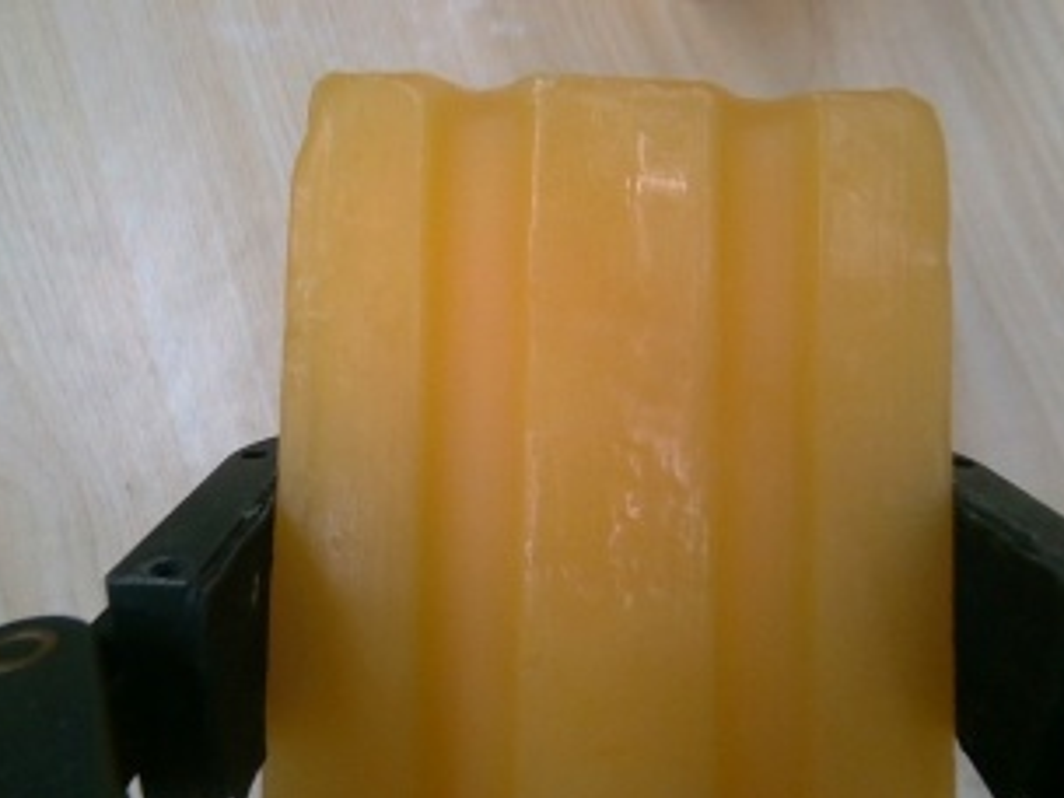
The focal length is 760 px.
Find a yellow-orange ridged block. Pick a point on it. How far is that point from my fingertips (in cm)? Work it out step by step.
Where the fingertips would meet: at (577, 463), depth: about 11.2 cm
Yellow-orange ridged block: at (614, 586), depth: about 7.1 cm
Ahead = object depth - fingertip depth = 7.1 - 11.2 = -4.1 cm
Right of the fingertips: about 0.0 cm
Down from the fingertips: about 0.9 cm
Distance = sqrt(ahead^2 + right^2 + down^2) = sqrt((-4.1)^2 + 0.0^2 + 0.9^2) = 4.2 cm
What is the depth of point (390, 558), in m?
0.07
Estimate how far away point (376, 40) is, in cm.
16.1
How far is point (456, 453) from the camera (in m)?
0.07
